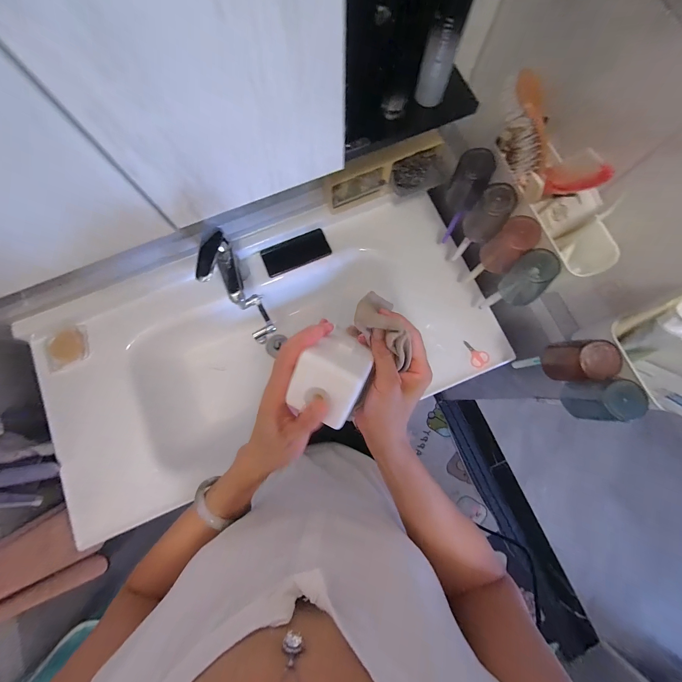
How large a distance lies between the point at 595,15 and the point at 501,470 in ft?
4.686

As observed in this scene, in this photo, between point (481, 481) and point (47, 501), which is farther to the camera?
point (481, 481)

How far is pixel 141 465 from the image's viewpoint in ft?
2.229

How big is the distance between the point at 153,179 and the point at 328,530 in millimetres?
411

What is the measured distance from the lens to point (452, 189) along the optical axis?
20.47 inches

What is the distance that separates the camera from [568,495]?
1432mm

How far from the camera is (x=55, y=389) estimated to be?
636 mm

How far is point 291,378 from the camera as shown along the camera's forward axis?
26.7cm

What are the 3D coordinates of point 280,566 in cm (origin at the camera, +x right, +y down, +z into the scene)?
(-5.0, 18.7, 24.4)

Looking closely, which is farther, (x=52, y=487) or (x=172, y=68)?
(x=52, y=487)

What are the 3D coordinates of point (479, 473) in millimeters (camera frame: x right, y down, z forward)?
(628, 595, 1336)

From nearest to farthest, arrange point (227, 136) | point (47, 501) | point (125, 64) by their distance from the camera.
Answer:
point (125, 64), point (227, 136), point (47, 501)

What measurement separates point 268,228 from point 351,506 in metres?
0.590

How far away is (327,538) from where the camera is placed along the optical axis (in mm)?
287

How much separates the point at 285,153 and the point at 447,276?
1.606ft

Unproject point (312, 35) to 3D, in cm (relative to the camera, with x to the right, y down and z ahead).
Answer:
(-2.4, -26.6, 25.8)

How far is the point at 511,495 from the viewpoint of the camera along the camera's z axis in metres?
1.304

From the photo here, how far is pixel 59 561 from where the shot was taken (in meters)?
0.576

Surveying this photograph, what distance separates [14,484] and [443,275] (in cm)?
98.5

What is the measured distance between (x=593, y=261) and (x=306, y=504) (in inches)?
20.85

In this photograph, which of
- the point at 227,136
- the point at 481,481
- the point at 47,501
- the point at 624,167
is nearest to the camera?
the point at 227,136

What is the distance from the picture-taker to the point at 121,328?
687 mm

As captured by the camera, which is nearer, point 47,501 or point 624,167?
point 624,167
